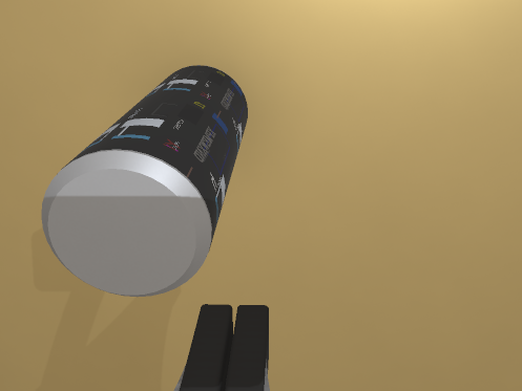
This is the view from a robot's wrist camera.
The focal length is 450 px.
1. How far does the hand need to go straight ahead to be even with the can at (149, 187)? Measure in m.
Around 0.043 meters
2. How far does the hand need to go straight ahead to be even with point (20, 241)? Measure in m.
Around 0.177 meters
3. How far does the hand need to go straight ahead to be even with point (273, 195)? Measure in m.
Around 0.177 meters
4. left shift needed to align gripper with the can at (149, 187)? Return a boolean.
True
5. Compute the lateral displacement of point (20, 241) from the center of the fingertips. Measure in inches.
Left 6.5 inches
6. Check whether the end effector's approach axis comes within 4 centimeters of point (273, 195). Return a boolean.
False
